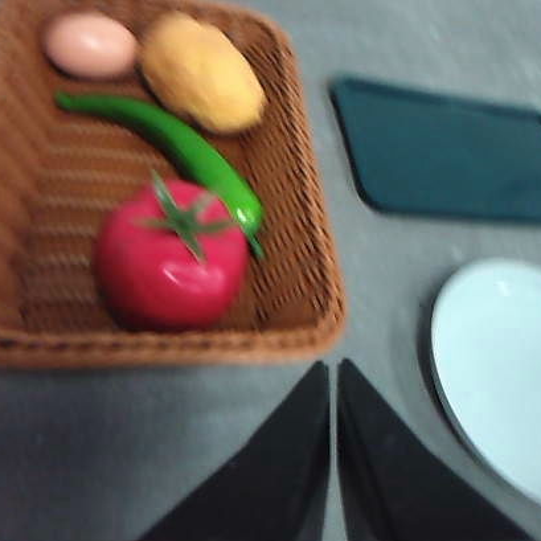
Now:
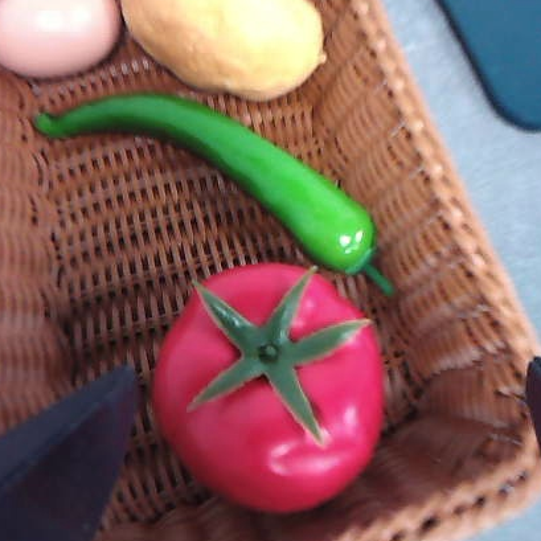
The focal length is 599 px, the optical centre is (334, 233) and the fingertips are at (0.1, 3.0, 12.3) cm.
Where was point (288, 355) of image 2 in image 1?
[194, 225]
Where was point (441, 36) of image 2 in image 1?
[338, 147]
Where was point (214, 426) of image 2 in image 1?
[139, 247]
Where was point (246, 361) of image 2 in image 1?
[168, 220]
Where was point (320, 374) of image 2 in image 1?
[210, 243]
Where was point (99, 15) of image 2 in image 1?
[124, 50]
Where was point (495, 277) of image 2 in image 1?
[330, 247]
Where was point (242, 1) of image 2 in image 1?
[220, 65]
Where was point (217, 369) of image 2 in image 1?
[150, 218]
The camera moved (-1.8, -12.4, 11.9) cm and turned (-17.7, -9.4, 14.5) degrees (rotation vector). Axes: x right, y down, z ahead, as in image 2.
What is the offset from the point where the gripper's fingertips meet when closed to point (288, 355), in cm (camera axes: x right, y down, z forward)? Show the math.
Match in image 1: (194, 225)
Lens distortion: small
Corrected for the turn = (194, 225) rotated by (17.7, 9.4, -14.5) degrees = (269, 62)
Disparity in y = 62 − 355 = -293 px
Pixels from centre = 62 − 233 = -171 px
Depth = (focal length × move down − pixels from centre × move ahead) ÷ disparity = (599 × (-12.4) − (-171) × 11.9) ÷ (-293) = (-7427.6 − (-2034.9)) ÷ (-293) = -5392.7 ÷ (-293) = 18.4 cm
Right of the camera = (x − centre x) × depth ÷ focal length = (288 − 334) × 18.4 ÷ 599 = -1.4 cm
Down from the camera = (y − centre y) × depth ÷ focal length = (355 − 233) × 18.4 ÷ 599 = 3.7 cm
Offset = (right, down, depth) − fingertips = (-1.4, 3.7, 18.4) − (0.1, 3.0, 12.3) = (-1.5, 0.7, 6.1) cm
Between the fingers? no
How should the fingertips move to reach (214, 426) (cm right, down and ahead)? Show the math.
Match in image 1: (139, 247)
Lens distortion: small
Corrected for the turn = (139, 247) rotated by (17.7, 9.4, -14.5) degrees = (225, 99)
Disparity in y = 99 − 426 = -327 px
Pixels from centre = 99 − 233 = -134 px
Depth = (focal length × move down − pixels from centre × move ahead) ÷ disparity = (599 × (-12.4) − (-134) × 11.9) ÷ (-327) = (-7427.6 − (-1594.6)) ÷ (-327) = -5833 ÷ (-327) = 17.8 cm
Right of the camera = (x − centre x) × depth ÷ focal length = (214 − 334) × 17.8 ÷ 599 = -3.6 cm
Down from the camera = (y − centre y) × depth ÷ focal length = (426 − 233) × 17.8 ÷ 599 = 5.7 cm
Offset = (right, down, depth) − fingertips = (-3.6, 5.7, 17.8) − (0.1, 3.0, 12.3) = (-3.7, 2.7, 5.5) cm
Between the fingers? no
